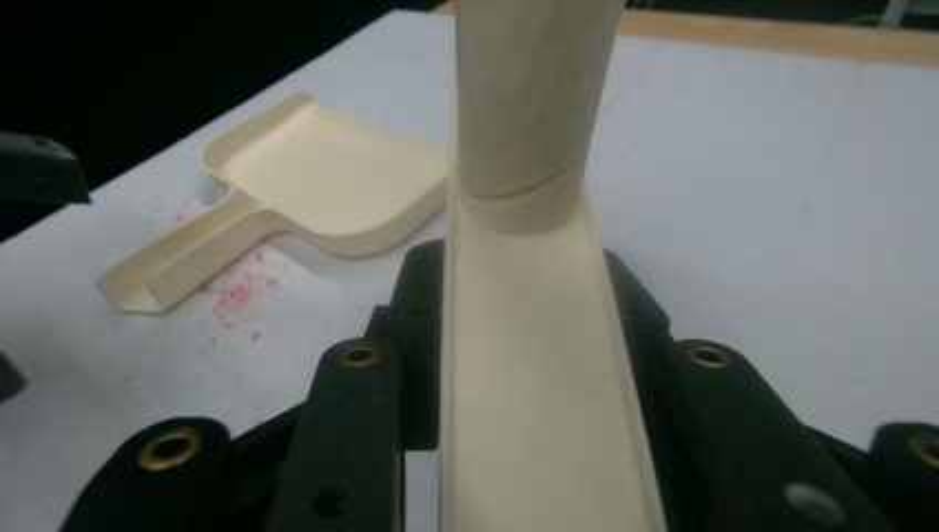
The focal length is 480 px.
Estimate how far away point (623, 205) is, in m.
0.240
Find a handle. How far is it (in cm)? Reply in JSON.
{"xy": [158, 275], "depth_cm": 22.9}
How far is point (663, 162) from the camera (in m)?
0.258
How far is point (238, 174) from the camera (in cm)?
31.4
